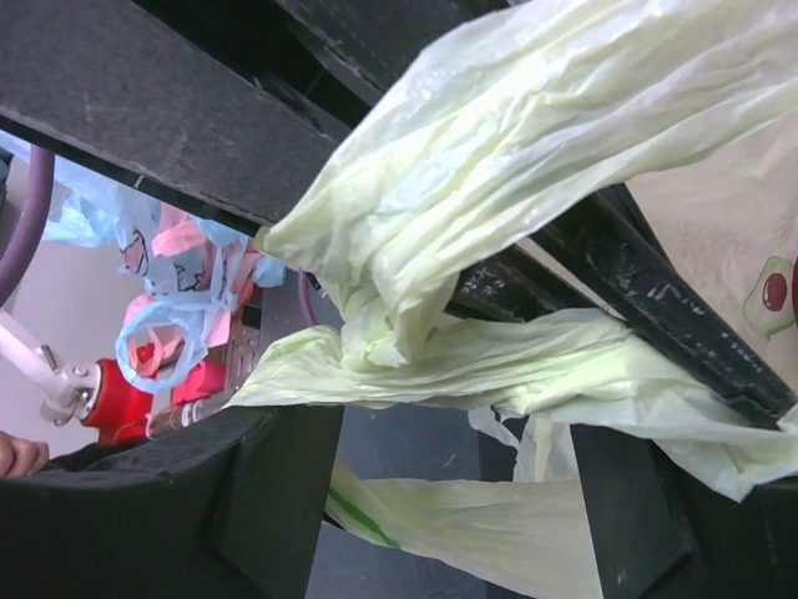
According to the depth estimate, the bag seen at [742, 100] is 6 centimetres from the camera.
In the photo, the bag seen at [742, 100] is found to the right of the gripper.
